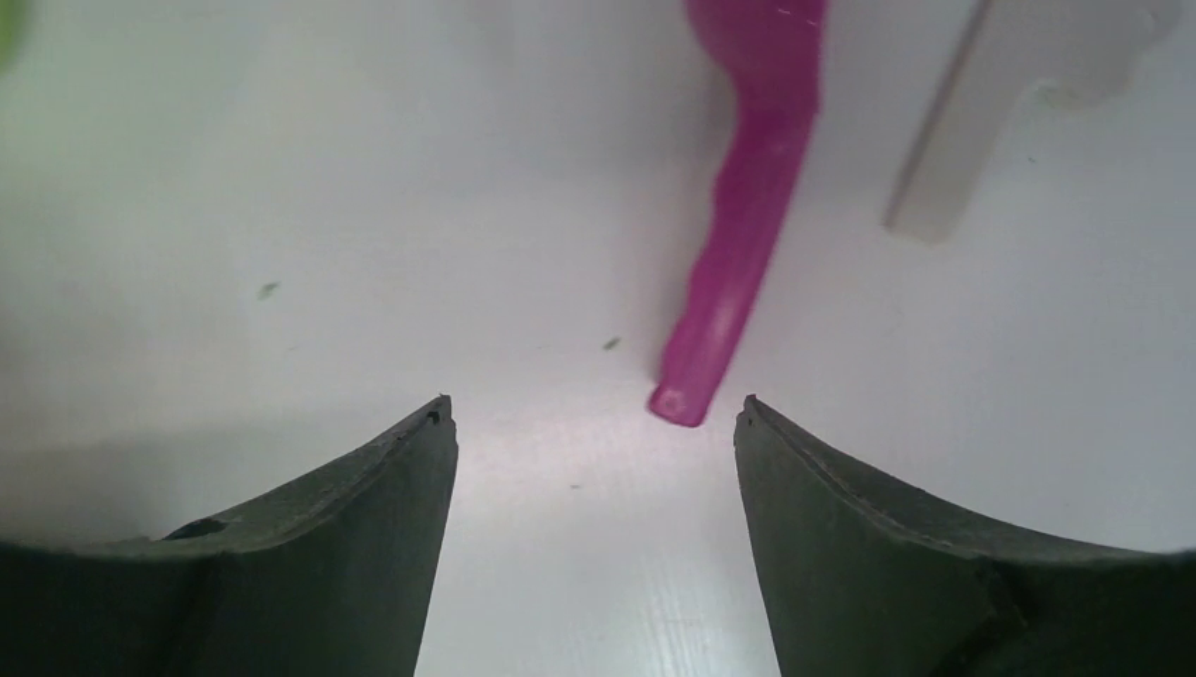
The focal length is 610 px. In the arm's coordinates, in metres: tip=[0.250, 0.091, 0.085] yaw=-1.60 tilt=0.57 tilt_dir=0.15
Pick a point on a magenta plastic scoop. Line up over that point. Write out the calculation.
Magenta plastic scoop: at (758, 34)
Where the gripper would land: (624, 310)
Error right in the picture ≈ 0.037 m
Error up in the picture ≈ 0.089 m
Picture right, in the arm's axes = (cos(yaw), sin(yaw)) = (cos(-1.60), sin(-1.60)) = (-0.029, -1.000)
Picture up, in the arm's axes = (-sin(yaw), cos(yaw)) = (1.000, -0.029)
Move = error right × picture right + error up × picture up = 0.037 × (-0.029, -1.000) + 0.089 × (1.000, -0.029) = (0.088, -0.040) m
New position = tip + move = (0.250, 0.091) + (0.088, -0.040) = (0.338, 0.051) m
Distance to move = √(0.088² + (-0.040)²) = 0.097 m
Already lined up (within 0.02 m)? 0.097 ≥ 0.02, so no
